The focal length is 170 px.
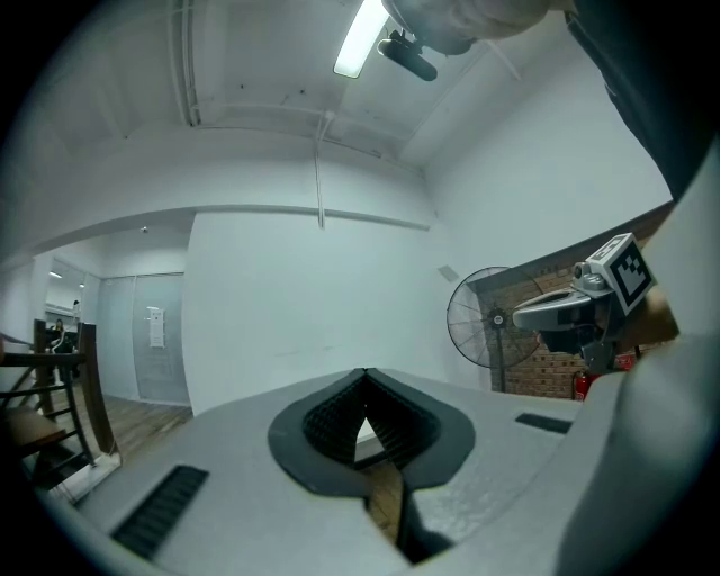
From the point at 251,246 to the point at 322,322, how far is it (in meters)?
0.767

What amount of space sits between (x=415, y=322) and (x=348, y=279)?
0.735m

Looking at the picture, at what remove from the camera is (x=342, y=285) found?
4.332 feet

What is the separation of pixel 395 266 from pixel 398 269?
0.153ft

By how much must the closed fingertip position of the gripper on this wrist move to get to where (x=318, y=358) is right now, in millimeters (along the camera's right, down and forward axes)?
(-305, 457, 999)

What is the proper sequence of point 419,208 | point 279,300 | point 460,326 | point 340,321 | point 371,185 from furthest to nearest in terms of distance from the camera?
1. point 419,208
2. point 371,185
3. point 460,326
4. point 340,321
5. point 279,300

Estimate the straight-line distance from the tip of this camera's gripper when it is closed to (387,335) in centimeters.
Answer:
131.6

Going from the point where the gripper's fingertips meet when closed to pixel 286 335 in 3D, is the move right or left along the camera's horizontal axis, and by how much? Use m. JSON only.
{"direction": "left", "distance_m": 0.516}

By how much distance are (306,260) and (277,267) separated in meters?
0.224

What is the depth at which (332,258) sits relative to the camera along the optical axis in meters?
1.345

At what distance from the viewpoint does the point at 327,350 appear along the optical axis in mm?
1148

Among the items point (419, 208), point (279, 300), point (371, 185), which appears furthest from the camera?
point (419, 208)

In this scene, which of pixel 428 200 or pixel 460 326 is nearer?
pixel 460 326

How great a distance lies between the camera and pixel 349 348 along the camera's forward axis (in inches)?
47.71

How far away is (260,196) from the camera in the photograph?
1.169m

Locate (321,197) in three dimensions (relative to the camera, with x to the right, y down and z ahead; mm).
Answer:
(-357, -775, 1381)

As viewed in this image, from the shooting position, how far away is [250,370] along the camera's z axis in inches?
35.92

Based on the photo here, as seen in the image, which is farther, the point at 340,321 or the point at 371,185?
the point at 371,185

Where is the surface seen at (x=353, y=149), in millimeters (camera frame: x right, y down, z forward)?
(-94, -1643, 1725)

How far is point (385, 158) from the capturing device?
186.3cm

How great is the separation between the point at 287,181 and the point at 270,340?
132.2cm

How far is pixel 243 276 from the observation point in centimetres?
104.3

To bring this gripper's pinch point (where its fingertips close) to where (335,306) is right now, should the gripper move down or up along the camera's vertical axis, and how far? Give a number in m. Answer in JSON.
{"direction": "down", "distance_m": 0.107}

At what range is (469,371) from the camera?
5.148 feet

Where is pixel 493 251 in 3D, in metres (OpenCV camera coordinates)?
(1.279, -0.328, 1.395)

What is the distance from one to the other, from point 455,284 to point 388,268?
0.860 m

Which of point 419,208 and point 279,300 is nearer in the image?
point 279,300
